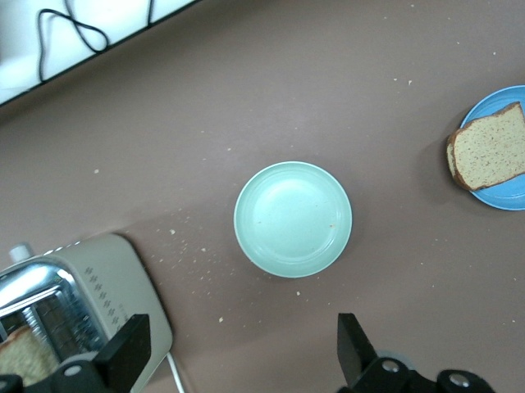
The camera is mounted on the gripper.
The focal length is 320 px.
Query: In a per-half count of items, which half's total, left or right, does the toaster add to?
Result: Left
Query: To make the centring error on the toaster worse, should the camera be rotated left or right?
Result: Right
